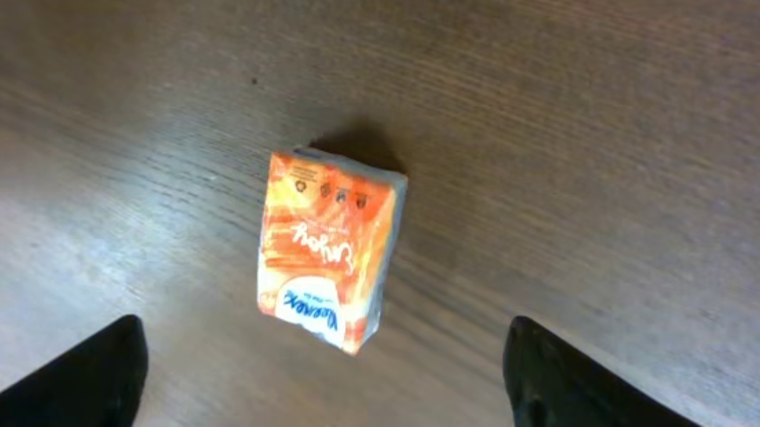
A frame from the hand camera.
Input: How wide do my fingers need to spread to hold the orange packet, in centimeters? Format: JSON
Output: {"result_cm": 5}
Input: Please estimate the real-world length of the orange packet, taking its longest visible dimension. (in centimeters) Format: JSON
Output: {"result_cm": 8}
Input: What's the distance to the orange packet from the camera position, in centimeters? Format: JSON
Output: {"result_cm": 17}
